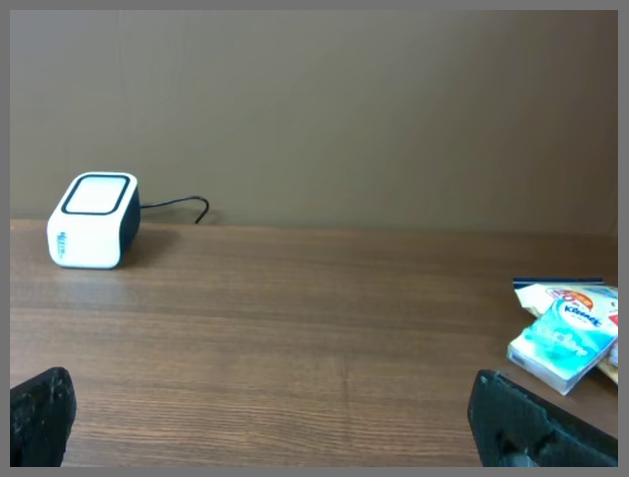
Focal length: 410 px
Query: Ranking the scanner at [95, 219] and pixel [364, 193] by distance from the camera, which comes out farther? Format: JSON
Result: {"estimate": "pixel [364, 193]"}
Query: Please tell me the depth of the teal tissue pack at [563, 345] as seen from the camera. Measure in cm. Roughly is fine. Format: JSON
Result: {"estimate_cm": 37}
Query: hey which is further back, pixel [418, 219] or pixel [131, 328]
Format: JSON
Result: {"estimate": "pixel [418, 219]"}
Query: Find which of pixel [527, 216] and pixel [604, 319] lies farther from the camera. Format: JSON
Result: {"estimate": "pixel [527, 216]"}
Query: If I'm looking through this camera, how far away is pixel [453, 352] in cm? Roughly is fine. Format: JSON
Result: {"estimate_cm": 40}
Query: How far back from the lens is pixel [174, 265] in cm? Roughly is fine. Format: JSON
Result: {"estimate_cm": 50}
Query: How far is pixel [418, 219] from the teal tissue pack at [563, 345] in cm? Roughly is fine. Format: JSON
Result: {"estimate_cm": 32}
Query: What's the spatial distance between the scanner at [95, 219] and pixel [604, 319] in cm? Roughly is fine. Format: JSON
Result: {"estimate_cm": 54}
